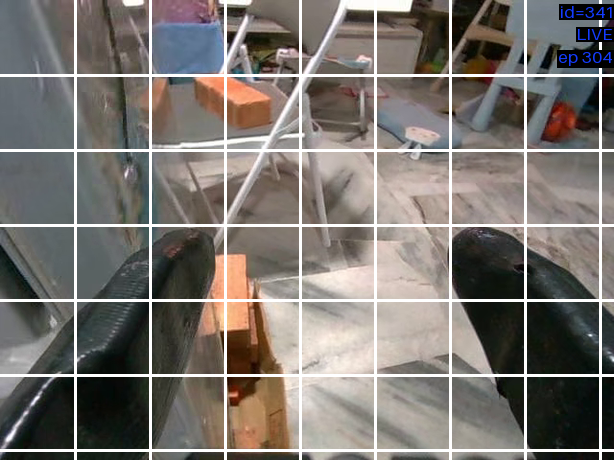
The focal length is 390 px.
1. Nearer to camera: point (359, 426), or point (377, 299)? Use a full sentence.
Point (359, 426) and point (377, 299) differ in depth, and the closer of them is point (359, 426).
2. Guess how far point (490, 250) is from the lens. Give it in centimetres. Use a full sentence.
Point (490, 250) is at a depth of 8.5 centimetres.
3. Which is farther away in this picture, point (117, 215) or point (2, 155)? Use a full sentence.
Of point (117, 215) and point (2, 155), the one with the larger depth is point (117, 215).
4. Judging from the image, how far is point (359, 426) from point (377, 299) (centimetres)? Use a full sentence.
Point (359, 426) and point (377, 299) sit about 34.6 centimetres from each other.
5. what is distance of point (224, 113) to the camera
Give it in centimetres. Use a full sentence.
In camera coordinates, point (224, 113) has a depth of 90.3 centimetres.
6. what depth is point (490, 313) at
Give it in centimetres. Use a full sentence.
From the viewpoint of this photo, point (490, 313) is 8.4 centimetres away.
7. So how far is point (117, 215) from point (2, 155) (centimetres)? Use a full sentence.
The straight-line distance between point (117, 215) and point (2, 155) is 3.7 centimetres.
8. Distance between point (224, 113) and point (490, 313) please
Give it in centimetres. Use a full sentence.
The real-world distance between point (224, 113) and point (490, 313) is approximately 90.2 centimetres.
